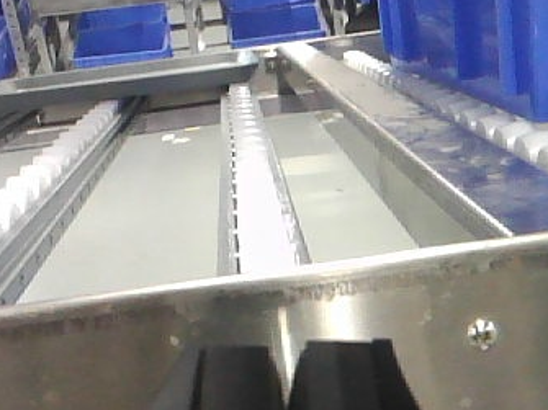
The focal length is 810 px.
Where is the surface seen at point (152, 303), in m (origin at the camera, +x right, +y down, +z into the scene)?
(-0.032, 0.026, 0.212)

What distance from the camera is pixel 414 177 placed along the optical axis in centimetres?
37.0

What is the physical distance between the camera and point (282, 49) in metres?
1.064

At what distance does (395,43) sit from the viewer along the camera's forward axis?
865 mm

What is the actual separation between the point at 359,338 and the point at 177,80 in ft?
2.426

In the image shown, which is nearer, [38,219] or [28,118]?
[38,219]

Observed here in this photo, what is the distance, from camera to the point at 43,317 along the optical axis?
21.3cm

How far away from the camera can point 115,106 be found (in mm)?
906

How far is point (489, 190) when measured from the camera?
310 millimetres

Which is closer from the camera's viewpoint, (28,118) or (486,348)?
(486,348)

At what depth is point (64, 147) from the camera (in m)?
0.673

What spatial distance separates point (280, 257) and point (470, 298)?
0.104 meters

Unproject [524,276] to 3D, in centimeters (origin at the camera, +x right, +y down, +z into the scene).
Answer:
(7.0, 2.0, 22.5)

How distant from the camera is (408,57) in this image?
80.8 cm

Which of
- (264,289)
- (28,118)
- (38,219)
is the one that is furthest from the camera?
(28,118)

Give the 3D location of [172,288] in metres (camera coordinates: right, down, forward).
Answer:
(-0.027, 0.022, 0.217)

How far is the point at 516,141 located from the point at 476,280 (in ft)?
0.869

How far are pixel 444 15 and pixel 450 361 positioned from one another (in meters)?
0.467

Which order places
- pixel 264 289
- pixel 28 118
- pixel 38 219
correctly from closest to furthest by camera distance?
pixel 264 289
pixel 38 219
pixel 28 118

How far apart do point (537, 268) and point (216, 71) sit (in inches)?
28.91

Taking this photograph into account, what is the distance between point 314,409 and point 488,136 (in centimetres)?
44.4

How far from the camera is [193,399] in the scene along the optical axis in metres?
0.098
